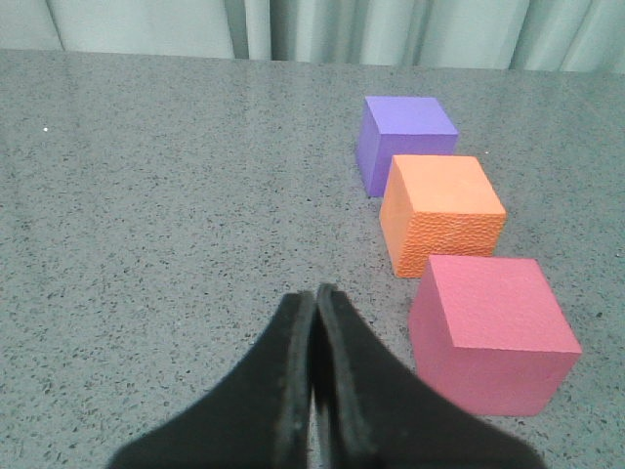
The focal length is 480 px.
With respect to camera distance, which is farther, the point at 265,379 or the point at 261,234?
the point at 261,234

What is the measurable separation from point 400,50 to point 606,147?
10.32 inches

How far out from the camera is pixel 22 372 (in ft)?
0.829

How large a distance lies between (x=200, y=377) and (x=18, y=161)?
10.25 inches

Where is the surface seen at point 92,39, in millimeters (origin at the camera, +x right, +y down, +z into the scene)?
(-258, -202, 564)

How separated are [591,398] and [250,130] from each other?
340mm

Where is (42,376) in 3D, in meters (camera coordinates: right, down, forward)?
(-0.141, 0.085, 0.252)

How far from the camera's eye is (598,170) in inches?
17.51

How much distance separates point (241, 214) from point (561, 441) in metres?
0.244

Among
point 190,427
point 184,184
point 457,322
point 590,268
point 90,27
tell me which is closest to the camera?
point 190,427

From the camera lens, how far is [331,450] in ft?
0.269

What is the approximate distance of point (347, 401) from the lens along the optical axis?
2.85 inches

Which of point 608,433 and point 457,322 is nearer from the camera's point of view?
point 457,322

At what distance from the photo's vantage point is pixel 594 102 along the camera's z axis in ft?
1.830

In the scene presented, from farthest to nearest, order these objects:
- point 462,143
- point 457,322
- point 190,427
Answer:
point 462,143 > point 457,322 > point 190,427

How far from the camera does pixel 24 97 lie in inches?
18.72

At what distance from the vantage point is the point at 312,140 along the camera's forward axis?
453 mm

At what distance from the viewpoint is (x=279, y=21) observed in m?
0.593

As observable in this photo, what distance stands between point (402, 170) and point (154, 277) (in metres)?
0.176

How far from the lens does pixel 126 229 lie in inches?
13.45

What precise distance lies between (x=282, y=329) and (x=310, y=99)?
445mm

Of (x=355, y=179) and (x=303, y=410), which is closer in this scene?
(x=303, y=410)

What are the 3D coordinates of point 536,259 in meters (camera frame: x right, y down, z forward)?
(0.161, 0.034, 0.347)
